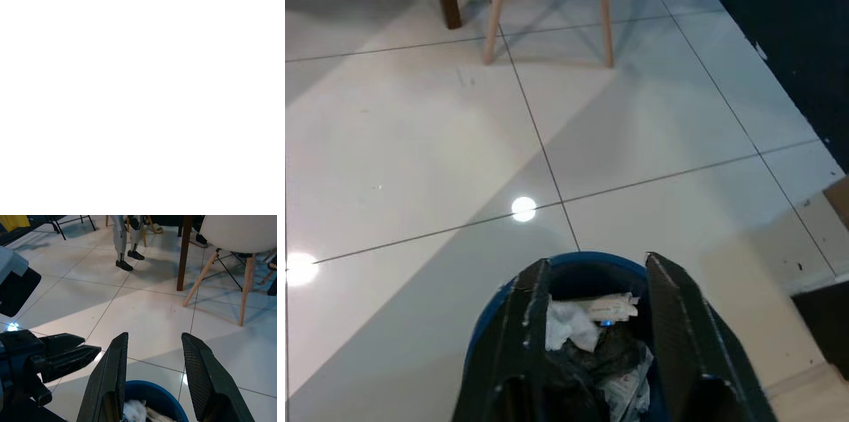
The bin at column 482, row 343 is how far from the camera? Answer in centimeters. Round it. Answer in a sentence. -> I'd say 8 cm.
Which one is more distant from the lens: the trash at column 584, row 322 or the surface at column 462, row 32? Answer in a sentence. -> The surface at column 462, row 32 is more distant.
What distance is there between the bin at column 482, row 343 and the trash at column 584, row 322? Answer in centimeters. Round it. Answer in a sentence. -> I get 43 cm.
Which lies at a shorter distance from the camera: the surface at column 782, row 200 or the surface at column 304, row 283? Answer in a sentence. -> The surface at column 304, row 283 sits closer.
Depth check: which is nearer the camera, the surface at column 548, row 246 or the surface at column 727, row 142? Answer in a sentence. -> The surface at column 548, row 246 is closer.
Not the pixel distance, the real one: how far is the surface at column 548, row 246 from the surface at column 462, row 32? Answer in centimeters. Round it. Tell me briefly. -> Somewhere around 64 cm.
